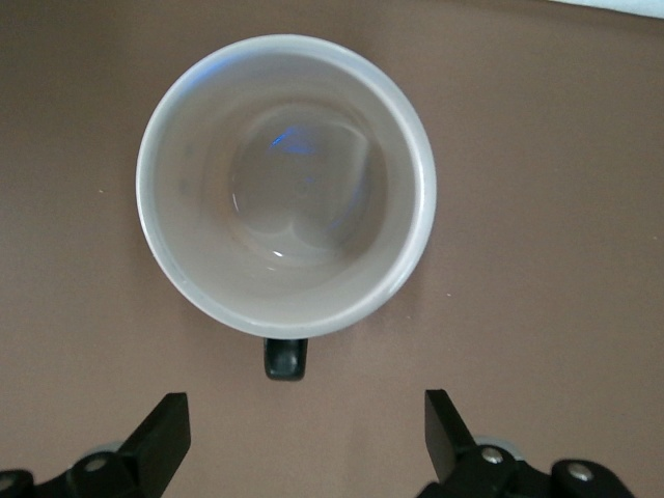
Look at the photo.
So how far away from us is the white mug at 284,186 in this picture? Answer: Estimated at 8.3 inches.
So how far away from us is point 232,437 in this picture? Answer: Estimated at 9.3 inches.
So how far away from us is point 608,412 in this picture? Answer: Estimated at 9.5 inches.
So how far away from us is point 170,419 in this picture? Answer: Estimated at 5.2 inches.
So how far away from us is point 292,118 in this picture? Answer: Estimated at 8.0 inches.
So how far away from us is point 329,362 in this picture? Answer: Estimated at 9.1 inches.
